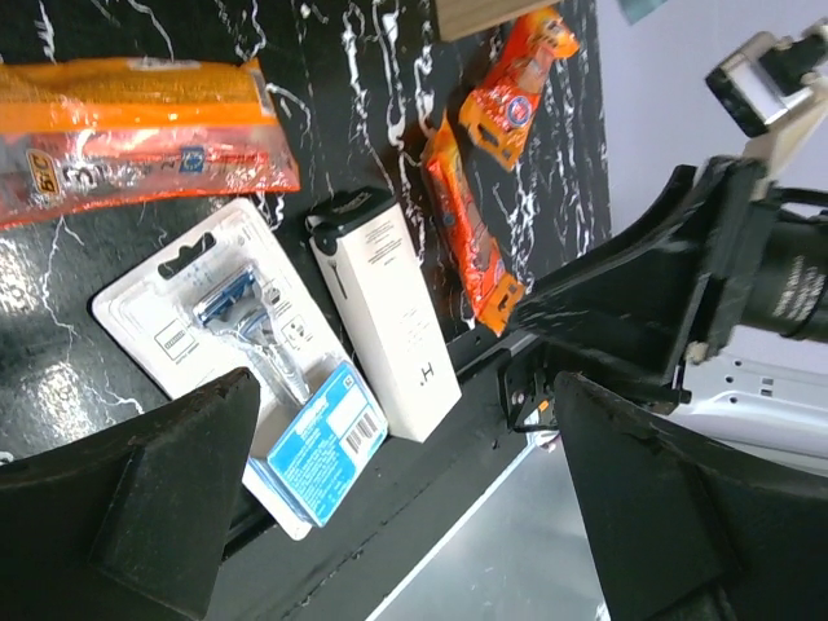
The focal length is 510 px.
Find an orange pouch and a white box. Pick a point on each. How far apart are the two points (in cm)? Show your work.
Orange pouch: at (108, 132), depth ≈ 20.8 cm
White box: at (360, 242), depth ≈ 31.0 cm
Offset in the image plane ≈ 10.0 cm
Depth offset = 31.0 − 20.8 = 10.2 cm
Straight-line distance = √(offset in the image plane² + depth offset²) = √(10.0² + 10.2²) = 14.3 cm
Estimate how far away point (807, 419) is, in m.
0.42
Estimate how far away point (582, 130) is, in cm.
64.2
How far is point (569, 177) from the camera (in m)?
0.62
